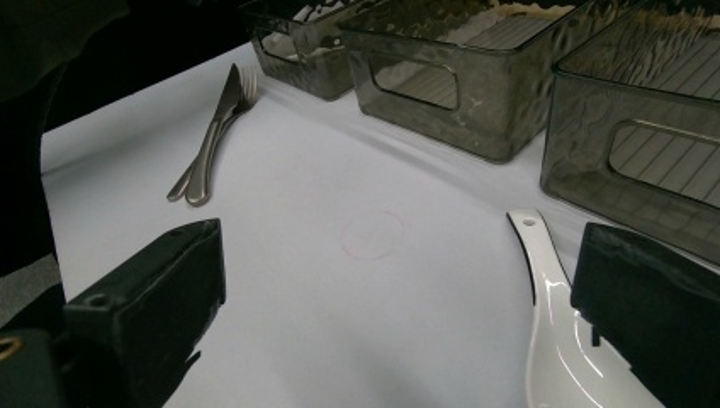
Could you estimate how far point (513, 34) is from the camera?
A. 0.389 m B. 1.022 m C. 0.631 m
A

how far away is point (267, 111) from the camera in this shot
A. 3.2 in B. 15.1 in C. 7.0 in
B

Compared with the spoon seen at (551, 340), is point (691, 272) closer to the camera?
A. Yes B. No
A

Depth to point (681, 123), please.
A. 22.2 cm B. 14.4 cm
B

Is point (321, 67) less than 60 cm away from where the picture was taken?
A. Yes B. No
A

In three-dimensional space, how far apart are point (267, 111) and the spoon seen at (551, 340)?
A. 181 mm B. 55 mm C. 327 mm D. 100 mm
C

